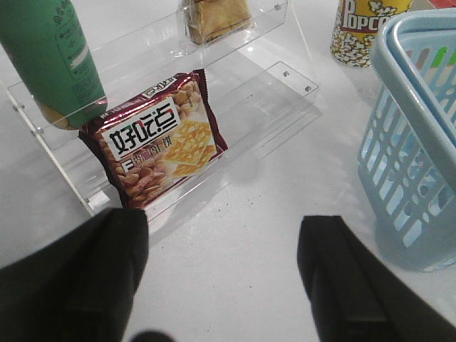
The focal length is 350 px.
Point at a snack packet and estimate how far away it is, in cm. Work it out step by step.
Pixel: (157, 139)
Edges: (105, 171), (209, 107)
Apparent span = √((209 - 105)² + (171 - 107)²) = 122 px
Physical span ≈ 13.4 cm
Depth = focal length × physical span / apparent span = 350 × 13.4 / 122 = 38.4 cm
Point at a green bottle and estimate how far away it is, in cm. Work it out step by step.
Pixel: (41, 35)
Edges: (18, 71), (87, 46)
Apparent span = √((87 - 18)² + (71 - 46)²) = 73 px
Physical span ≈ 6.2 cm
Depth = focal length × physical span / apparent span = 350 × 6.2 / 73 = 29.7 cm
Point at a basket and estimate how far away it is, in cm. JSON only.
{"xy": [407, 151], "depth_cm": 33.1}
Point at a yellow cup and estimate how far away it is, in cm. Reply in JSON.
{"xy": [360, 18], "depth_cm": 50.5}
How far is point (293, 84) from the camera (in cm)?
55.2
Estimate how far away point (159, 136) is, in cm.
37.0
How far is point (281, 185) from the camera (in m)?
0.441
